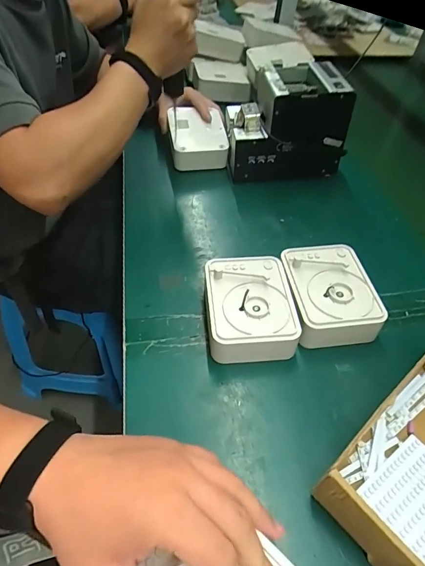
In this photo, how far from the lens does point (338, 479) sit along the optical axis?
286mm

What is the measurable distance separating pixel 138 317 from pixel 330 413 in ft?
0.795

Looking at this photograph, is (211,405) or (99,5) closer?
(211,405)

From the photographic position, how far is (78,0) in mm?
859

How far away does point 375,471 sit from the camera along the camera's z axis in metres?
0.347

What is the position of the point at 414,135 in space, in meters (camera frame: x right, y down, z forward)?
(0.668, -0.488, 1.266)

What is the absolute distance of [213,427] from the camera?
37.9cm

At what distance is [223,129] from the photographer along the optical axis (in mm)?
671

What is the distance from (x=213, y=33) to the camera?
0.838 meters

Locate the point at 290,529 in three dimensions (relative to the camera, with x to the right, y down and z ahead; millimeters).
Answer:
(67, 210, 326)

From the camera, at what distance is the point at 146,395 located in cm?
40.4

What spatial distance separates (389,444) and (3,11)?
29.52 inches

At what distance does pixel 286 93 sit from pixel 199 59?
14.46 inches

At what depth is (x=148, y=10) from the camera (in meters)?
0.494

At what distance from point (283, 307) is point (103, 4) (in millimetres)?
898

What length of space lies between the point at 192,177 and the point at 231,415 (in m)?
0.446

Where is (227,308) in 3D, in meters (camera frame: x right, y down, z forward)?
(0.017, 0.028, 0.424)

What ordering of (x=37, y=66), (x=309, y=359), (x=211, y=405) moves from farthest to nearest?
(x=37, y=66)
(x=309, y=359)
(x=211, y=405)

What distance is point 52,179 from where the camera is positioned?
0.456 meters

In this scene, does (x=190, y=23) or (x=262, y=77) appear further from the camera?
(x=262, y=77)

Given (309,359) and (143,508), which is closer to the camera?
(143,508)

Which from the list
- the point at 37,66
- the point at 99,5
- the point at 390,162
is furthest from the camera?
the point at 390,162

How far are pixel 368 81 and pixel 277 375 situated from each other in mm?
1035
